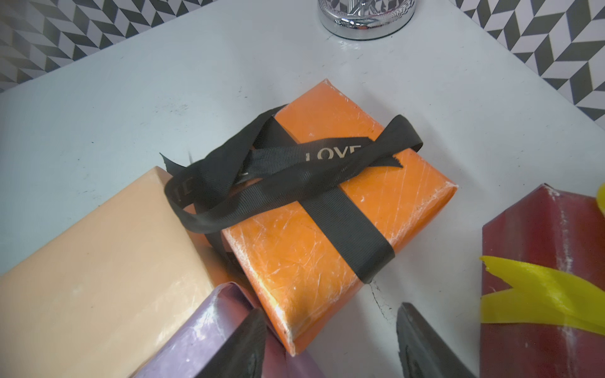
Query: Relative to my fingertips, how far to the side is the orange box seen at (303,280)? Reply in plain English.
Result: Around 5 mm left.
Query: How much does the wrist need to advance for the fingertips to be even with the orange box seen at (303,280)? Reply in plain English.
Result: Still 23 mm.
